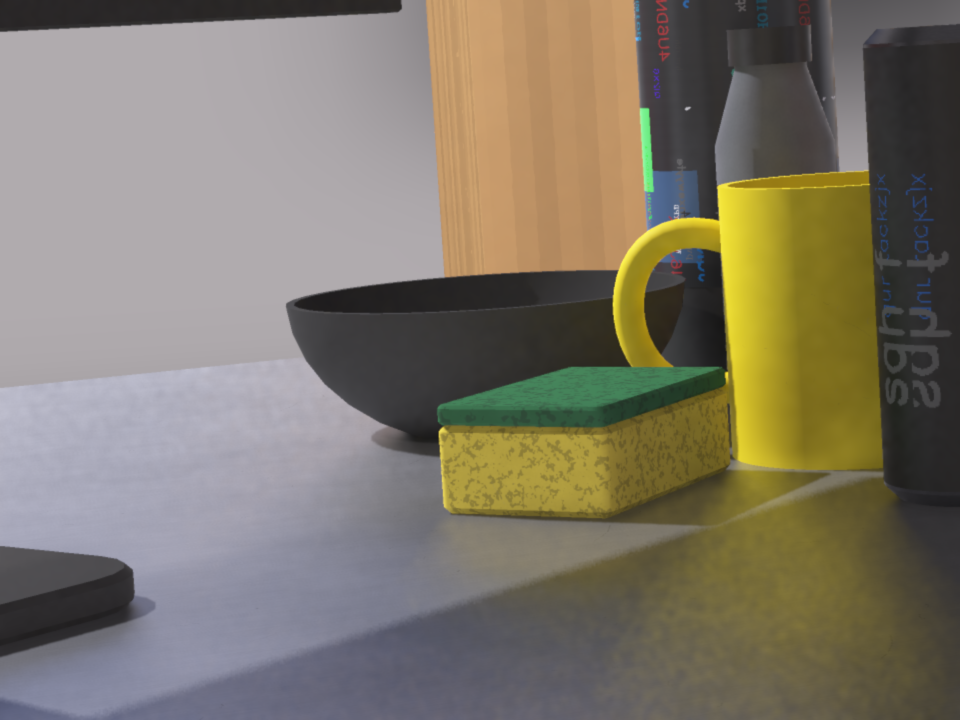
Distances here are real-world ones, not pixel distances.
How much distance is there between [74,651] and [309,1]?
0.912ft

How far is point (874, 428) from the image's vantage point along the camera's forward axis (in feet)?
2.719

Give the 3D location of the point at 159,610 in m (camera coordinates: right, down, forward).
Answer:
(-0.081, 0.064, 0.685)

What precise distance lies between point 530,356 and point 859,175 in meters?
0.125

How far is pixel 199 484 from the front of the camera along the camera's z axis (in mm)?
887

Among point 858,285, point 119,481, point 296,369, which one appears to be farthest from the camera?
point 296,369

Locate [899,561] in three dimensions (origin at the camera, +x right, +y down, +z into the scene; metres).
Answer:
(0.106, 0.051, 0.685)

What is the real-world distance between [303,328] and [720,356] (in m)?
0.175

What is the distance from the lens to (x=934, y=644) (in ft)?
1.942

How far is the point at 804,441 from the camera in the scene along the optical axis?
83.5 cm

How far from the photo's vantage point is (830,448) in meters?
0.832

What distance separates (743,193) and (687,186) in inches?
7.37

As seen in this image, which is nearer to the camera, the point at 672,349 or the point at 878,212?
the point at 878,212

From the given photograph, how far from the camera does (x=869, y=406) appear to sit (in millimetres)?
828

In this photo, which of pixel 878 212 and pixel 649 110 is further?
pixel 649 110

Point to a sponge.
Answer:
(583, 441)

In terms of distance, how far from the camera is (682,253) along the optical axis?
1.033 meters

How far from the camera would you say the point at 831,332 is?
2.714 feet
